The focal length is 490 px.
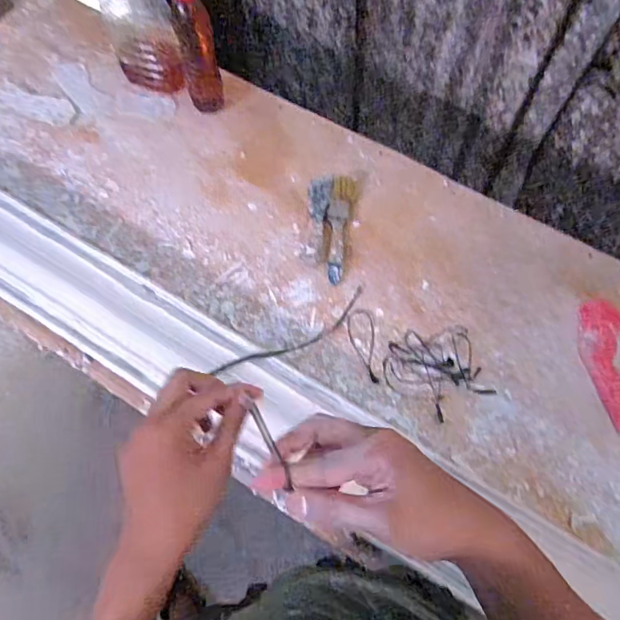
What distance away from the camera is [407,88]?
1.349 m

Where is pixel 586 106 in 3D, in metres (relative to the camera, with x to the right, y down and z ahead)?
(0.608, -0.446, 1.082)

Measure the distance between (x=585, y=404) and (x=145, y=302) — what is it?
651 mm

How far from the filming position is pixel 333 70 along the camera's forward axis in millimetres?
1451

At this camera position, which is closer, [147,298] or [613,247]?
[147,298]

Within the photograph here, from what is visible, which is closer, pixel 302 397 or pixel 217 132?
pixel 302 397

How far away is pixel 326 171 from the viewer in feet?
2.812

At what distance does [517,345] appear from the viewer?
743mm

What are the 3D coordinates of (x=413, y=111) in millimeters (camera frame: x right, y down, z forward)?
(295, -563, 1400)

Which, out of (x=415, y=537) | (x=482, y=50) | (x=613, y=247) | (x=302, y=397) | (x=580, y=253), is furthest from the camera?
(x=613, y=247)

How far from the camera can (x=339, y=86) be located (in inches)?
58.09

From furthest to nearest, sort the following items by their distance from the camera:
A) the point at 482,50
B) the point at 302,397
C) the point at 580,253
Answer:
1. the point at 482,50
2. the point at 580,253
3. the point at 302,397

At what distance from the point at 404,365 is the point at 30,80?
87.1 cm

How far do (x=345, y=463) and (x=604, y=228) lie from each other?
132.0cm

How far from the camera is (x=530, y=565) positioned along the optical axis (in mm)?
335

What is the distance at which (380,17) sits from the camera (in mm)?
1237

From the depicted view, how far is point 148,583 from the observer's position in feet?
1.075

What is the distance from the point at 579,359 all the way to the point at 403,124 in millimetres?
951

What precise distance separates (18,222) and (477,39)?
1.034m

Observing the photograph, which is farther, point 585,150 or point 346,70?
point 346,70

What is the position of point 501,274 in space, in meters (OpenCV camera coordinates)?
(0.305, -0.057, 0.783)

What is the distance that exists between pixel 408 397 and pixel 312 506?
16.27 inches

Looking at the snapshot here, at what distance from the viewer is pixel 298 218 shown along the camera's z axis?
0.824 meters
